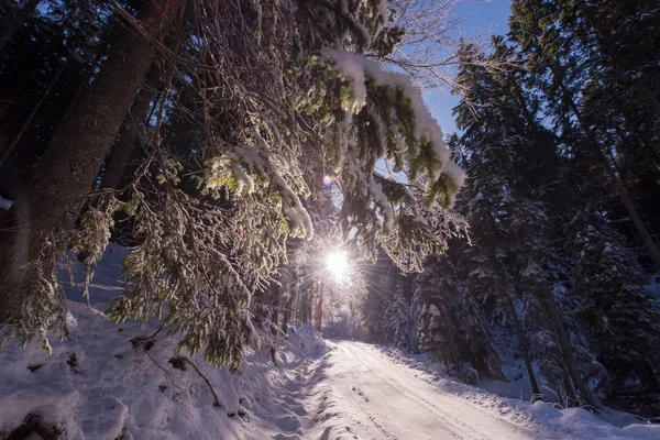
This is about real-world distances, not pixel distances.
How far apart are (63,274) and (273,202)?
905 centimetres

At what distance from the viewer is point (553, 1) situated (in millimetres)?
13602

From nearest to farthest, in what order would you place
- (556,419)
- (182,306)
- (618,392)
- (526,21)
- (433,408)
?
1. (182,306)
2. (556,419)
3. (433,408)
4. (618,392)
5. (526,21)

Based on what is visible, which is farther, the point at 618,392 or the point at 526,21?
the point at 526,21

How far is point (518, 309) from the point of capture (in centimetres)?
2377

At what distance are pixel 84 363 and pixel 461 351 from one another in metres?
21.2

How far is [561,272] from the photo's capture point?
16.3 meters

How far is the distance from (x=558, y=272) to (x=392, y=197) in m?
18.8

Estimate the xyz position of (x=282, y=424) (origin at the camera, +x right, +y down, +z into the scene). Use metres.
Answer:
(-1.16, 4.94, 6.99)

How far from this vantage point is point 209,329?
11.6 feet

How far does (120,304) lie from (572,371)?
1589 cm

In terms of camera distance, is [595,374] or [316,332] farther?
[316,332]

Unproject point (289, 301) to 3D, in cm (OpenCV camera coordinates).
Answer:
(-236, 482, 1697)

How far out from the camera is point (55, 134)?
3.36 meters

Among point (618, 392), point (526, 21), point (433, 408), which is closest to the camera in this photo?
point (433, 408)

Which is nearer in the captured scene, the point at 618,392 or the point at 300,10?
the point at 300,10

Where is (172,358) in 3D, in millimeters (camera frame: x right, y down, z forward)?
(-2885, 2523, 5277)

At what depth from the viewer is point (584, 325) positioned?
14109mm

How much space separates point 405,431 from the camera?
22.1ft

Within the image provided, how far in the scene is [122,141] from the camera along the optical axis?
9.55 meters

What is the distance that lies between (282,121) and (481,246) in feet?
49.8

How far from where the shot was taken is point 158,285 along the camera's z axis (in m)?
3.99

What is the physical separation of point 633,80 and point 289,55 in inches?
593
